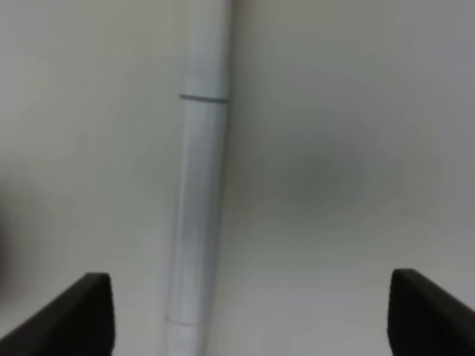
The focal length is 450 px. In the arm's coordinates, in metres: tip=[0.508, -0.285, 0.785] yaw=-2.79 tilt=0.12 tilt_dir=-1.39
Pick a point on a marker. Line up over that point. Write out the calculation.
Marker: at (197, 208)
Going straight down, the gripper lands at: (244, 224)
Offset right in the picture ≈ -0.018 m
Offset up in the picture ≈ 0.010 m
Picture right, in the arm's axes = (cos(yaw), sin(yaw)) = (cos(-2.79), sin(-2.79)) = (-0.939, -0.344)
Picture up, in the arm's axes = (-sin(yaw), cos(yaw)) = (0.344, -0.939)
Move = offset right × picture right + offset up × picture up = -0.018 × (-0.939, -0.344) + 0.010 × (0.344, -0.939) = (0.020, -0.003) m
Target = tip + move = (0.508, -0.285) + (0.020, -0.003) = (0.528, -0.288) m
Length of the move = √(0.020² + (-0.003)²) = 0.02022 m
Lined up before the move (within 0.02 m)? 0.02022 ≥ 0.02, so no
